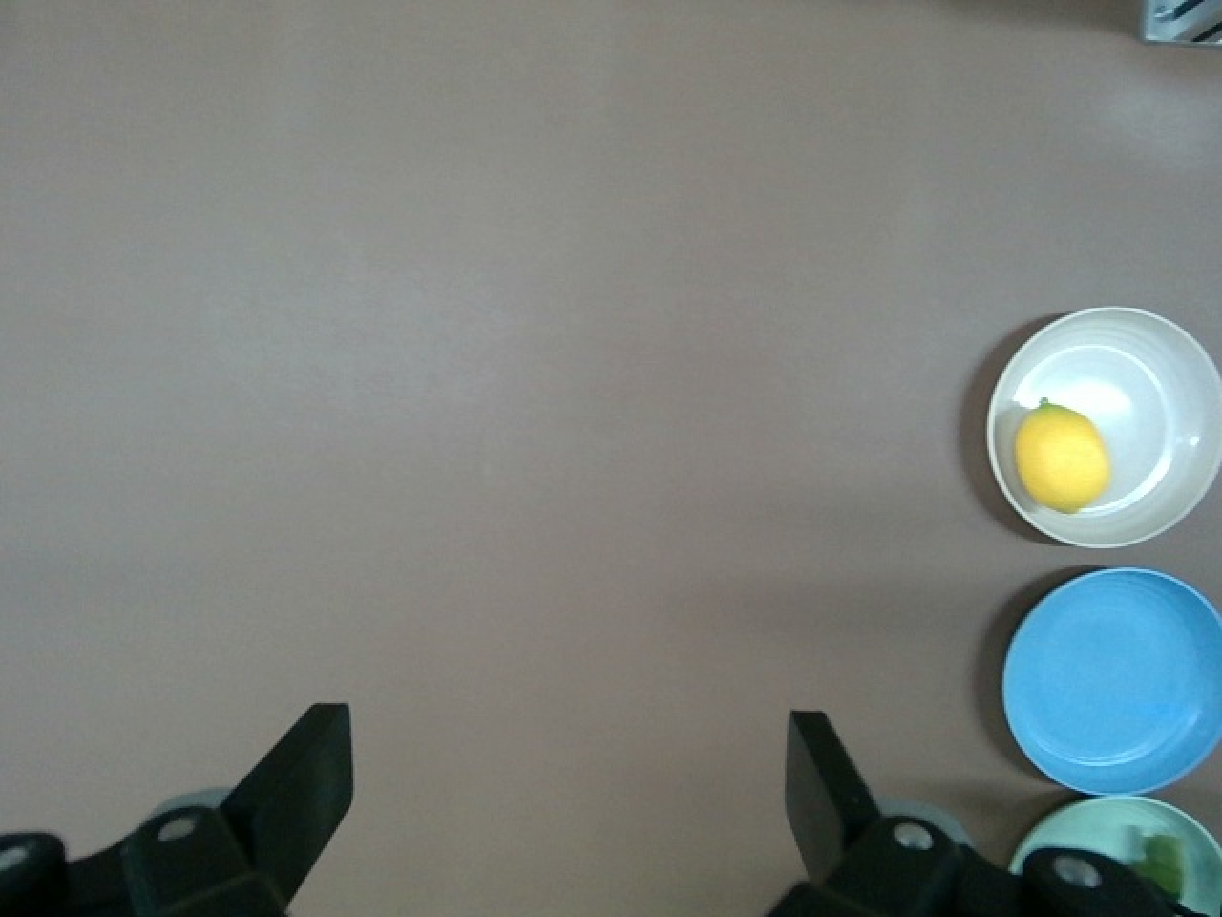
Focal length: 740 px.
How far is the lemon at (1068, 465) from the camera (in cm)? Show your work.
Actual size ≈ 8.1 cm
Endpoints: (1023, 420), (1099, 496)
Size in pixels = √((1099 - 1023)² + (496 - 420)²) = 107 px
Depth = focal length · actual size / size in pixels = 740 · 8.1 / 107 = 56.0 cm
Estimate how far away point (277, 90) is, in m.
0.596
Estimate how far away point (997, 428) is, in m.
0.612
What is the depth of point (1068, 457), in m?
0.569
